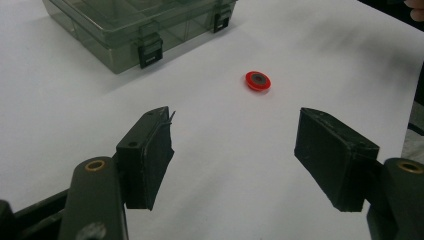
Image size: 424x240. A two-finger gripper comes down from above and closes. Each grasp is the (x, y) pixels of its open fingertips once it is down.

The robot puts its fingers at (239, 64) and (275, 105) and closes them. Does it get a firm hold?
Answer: Yes

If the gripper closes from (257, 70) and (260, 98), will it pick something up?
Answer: Yes

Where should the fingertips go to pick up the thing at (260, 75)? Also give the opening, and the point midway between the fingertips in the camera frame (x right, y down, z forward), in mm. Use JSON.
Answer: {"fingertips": [[236, 74], [277, 93]], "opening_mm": 51, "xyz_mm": [50, -41, 244]}

